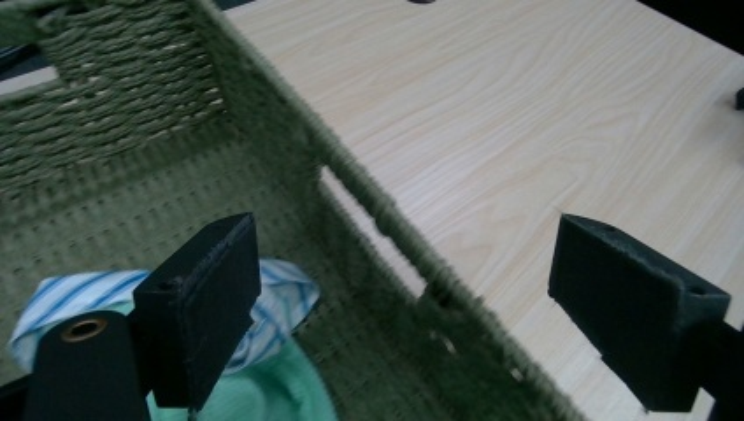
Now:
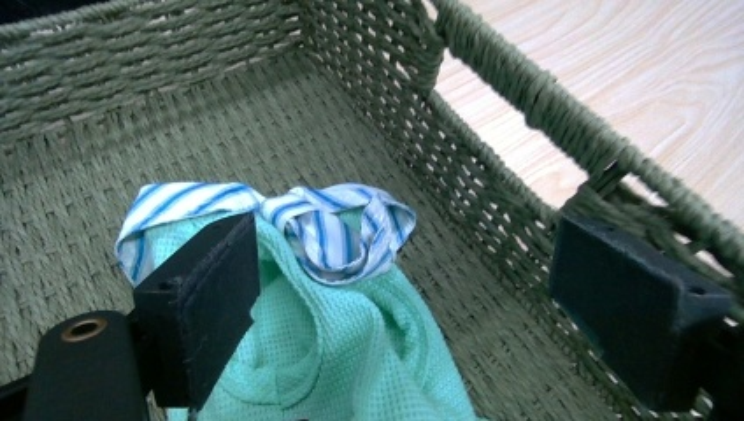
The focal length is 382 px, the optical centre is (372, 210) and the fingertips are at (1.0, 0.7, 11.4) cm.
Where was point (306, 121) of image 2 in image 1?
[223, 191]
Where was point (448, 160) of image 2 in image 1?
[341, 240]
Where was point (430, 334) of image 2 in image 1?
[321, 407]
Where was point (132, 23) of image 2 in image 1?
[42, 108]
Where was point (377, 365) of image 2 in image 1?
out of view
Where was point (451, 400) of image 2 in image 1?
out of view
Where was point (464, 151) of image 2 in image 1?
[348, 237]
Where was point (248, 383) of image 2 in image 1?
out of view
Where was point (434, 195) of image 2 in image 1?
[339, 264]
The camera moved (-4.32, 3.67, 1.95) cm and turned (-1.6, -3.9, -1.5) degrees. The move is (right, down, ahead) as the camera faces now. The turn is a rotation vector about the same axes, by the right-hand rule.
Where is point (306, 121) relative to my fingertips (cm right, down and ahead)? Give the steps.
In image 1: (223, 191)
Lens distortion: small
Corrected for the turn = (223, 191) rotated by (1.6, 3.9, 1.5) degrees = (253, 177)
Parallax in y = 177 - 121 = 56 px
Pixels from centre = 177 - 210 = -33 px
Depth = (focal length * move down - pixels from centre * move ahead) / parallax = (382 * 3.67 - (-33) * 1.95) / 56 = (1401.94 - (-64.35)) / 56 = 1466.29 / 56 = 26.2 cm
Right of the camera = (x - centre x) * depth / focal length = (306 - 372) * 26.2 / 382 = -4.5 cm
Down from the camera = (y - centre y) * depth / focal length = (121 - 210) * 26.2 / 382 = -6.1 cm
From the fingertips = (right, down, depth) - fingertips = (-4.5, -6.1, 26.2) - (1.0, 0.7, 11.4) = (-5.5, -6.8, 14.8) cm
Between the fingers? no
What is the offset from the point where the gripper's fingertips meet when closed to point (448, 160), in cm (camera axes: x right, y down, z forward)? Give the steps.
In image 1: (341, 240)
Lens distortion: small
Corrected for the turn = (341, 240) rotated by (1.6, 3.9, 1.5) degrees = (366, 229)
Parallax in x = 366 - 448 = -82 px
Pixels from centre = 366 - 372 = -6 px
Depth = (focal length * move right - pixels from centre * move ahead) / parallax = (382 * (-4.32) - (-6) * 1.95) / (-82) = (-1650.24 - (-11.7)) / (-82) = -1638.54 / (-82) = 20.0 cm
Right of the camera = (x - centre x) * depth / focal length = (448 - 372) * 20.0 / 382 = 4.0 cm
Down from the camera = (y - centre y) * depth / focal length = (160 - 210) * 20.0 / 382 = -2.6 cm
From the fingertips = (right, down, depth) - fingertips = (4.0, -2.6, 20.0) - (1.0, 0.7, 11.4) = (3.0, -3.3, 8.6) cm
Between the fingers? no
